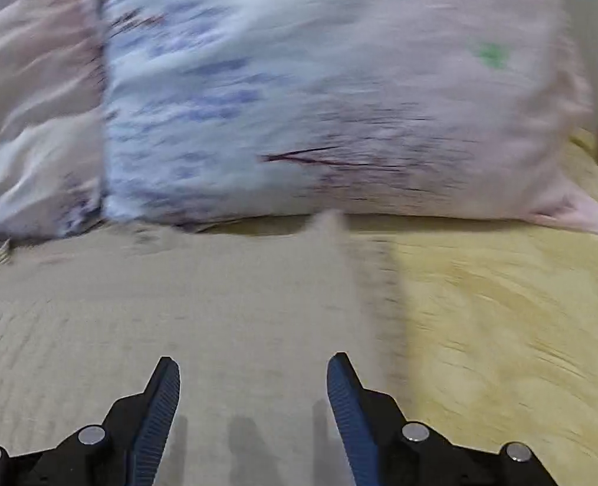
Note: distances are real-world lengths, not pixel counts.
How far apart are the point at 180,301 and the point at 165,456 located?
104 millimetres

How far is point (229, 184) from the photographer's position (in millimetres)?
246

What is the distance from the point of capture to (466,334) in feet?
0.629

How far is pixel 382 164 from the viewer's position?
231 mm

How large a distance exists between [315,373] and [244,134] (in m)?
0.156

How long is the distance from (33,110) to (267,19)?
22.8 centimetres

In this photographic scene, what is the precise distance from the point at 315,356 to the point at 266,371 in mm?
25

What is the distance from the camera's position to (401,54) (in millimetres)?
201

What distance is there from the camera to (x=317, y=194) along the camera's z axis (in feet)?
0.814

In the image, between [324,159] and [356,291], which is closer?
[356,291]

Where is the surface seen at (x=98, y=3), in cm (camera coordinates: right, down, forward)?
(-16.5, -21.6, 23.0)

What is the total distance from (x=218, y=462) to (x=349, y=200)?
0.186 meters

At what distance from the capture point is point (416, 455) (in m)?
0.068

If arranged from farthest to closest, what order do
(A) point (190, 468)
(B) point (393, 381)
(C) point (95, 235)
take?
(C) point (95, 235), (B) point (393, 381), (A) point (190, 468)

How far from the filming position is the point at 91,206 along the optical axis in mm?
291

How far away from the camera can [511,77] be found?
20.2 cm

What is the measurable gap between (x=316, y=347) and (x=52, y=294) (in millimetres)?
209

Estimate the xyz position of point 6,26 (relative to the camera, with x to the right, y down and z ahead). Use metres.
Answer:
(-0.253, -0.208, 0.202)

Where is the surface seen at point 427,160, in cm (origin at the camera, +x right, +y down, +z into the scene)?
(8.6, -5.5, 22.7)

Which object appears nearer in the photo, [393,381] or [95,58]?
[393,381]

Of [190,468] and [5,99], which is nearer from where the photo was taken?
[190,468]

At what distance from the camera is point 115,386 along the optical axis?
160 millimetres

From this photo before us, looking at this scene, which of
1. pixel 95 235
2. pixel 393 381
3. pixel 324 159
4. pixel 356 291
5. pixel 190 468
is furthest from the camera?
pixel 95 235
